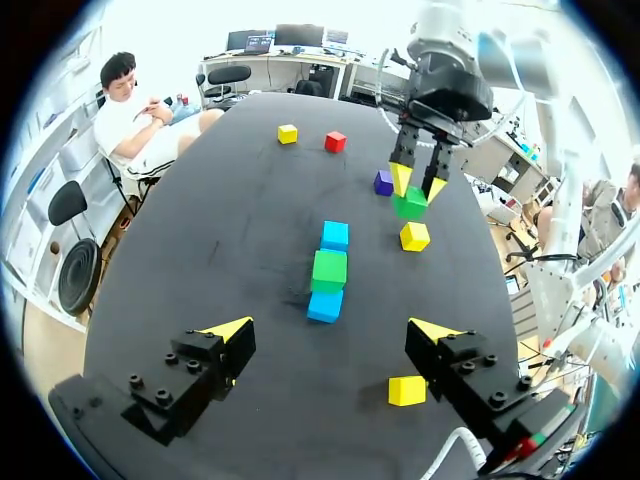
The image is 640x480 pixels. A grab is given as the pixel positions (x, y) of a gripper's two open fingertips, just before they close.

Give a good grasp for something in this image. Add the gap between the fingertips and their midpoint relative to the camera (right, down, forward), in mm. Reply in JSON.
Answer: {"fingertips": [[320, 138], [346, 154]], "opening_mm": 75, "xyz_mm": [6, -201, 397]}

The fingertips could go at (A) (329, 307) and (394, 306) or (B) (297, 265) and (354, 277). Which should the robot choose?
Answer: B

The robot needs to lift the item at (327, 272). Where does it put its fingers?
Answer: [[298, 287], [352, 292]]

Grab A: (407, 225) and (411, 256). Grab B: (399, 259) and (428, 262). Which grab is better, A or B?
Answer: A

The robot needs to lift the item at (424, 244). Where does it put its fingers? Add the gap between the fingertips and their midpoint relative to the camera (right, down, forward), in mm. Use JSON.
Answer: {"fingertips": [[404, 222], [419, 260]], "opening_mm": 69, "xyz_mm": [121, -6, 296]}

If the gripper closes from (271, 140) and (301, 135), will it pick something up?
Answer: Yes

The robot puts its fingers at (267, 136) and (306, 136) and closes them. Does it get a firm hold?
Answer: Yes

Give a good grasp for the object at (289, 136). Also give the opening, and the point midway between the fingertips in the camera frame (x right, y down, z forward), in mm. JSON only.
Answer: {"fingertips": [[274, 140], [298, 135]], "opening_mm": 54, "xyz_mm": [-89, -222, 391]}

